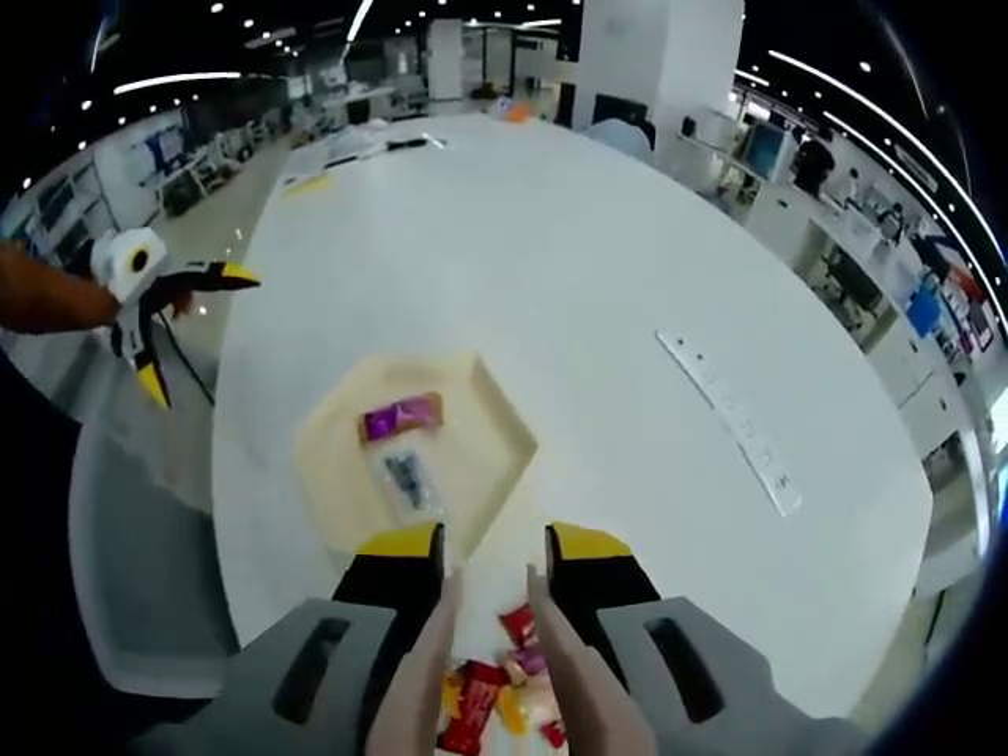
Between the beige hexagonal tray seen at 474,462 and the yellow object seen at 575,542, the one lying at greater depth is the beige hexagonal tray.
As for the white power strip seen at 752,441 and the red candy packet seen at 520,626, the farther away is the white power strip.
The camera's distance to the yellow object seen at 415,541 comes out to nine centimetres.
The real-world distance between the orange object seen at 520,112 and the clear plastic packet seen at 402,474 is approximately one hundred sixty centimetres.
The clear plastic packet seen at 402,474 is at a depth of twenty-seven centimetres.
